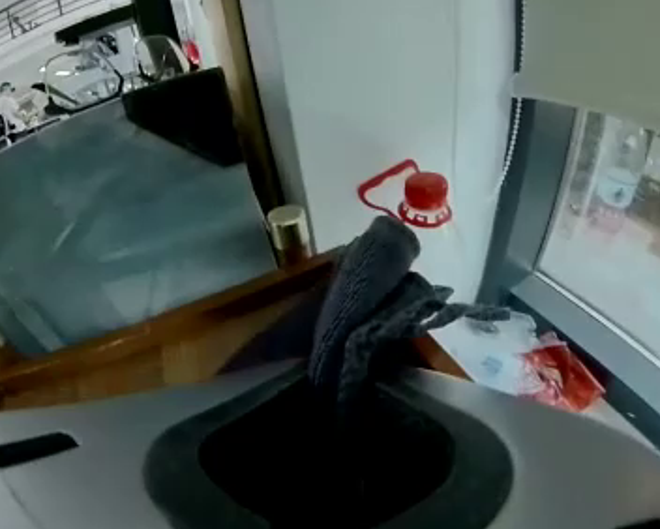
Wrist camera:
[request] What is the depth value of the point at (173, 158) (cm)? Number only.
[reply] 15.5
[request] Tell me the distance from the viewpoint to the point at (164, 301). Measure in cm. Number only.
[reply] 20.9
[request] Report the depth value at the point at (570, 284). Measure in cm. Number only.
[reply] 41.2
[request] Looking at this photo, what's the depth of the point at (584, 353) (cm)? Number only.
[reply] 33.0
[request] Is the point at (224, 175) less than 30 centimetres away from where the picture was taken? (Y/N)
[reply] Y
